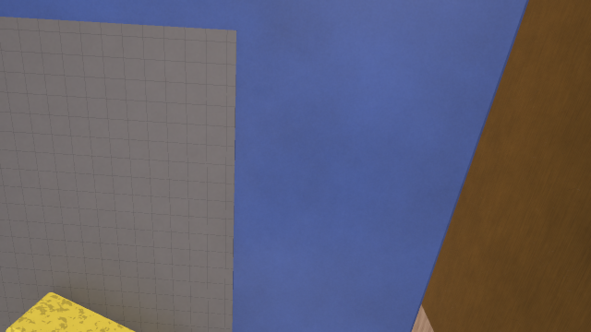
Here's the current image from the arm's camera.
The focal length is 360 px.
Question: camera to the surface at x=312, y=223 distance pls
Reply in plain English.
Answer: 192 millimeters from the camera.

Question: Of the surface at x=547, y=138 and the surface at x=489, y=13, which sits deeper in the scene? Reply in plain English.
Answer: The surface at x=547, y=138 is deeper.

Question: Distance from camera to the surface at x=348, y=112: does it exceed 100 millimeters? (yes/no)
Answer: Yes.

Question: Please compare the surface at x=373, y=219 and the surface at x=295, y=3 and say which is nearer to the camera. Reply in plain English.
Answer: It looks like the surface at x=295, y=3 is nearer.

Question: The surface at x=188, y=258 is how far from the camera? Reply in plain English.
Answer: 199 millimeters, roughly.

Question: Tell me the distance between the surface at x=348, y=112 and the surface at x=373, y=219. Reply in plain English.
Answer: I'd say 57 millimeters.

